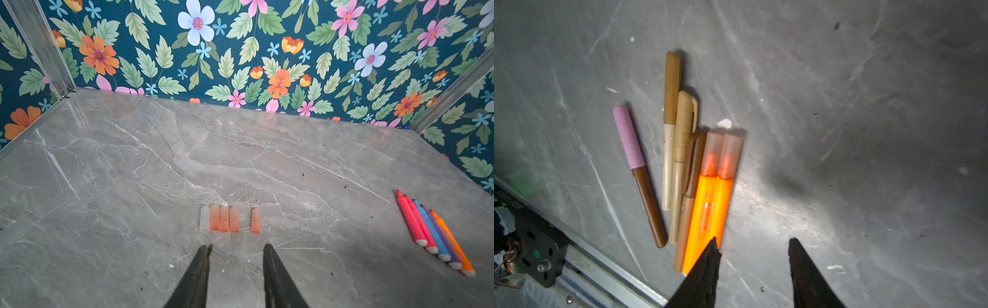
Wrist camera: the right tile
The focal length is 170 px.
the clipped tan cap at (684, 120) approach depth from the gripper tips = 8 cm
the pink cap at (627, 136) approach depth from the gripper tips = 9 cm
the gold cap at (672, 85) approach depth from the gripper tips = 9 cm
L/R of the gold cap at (672, 85) w.r.t. gripper = Left
required lateral move for the pink cap at (627, 136) = Left
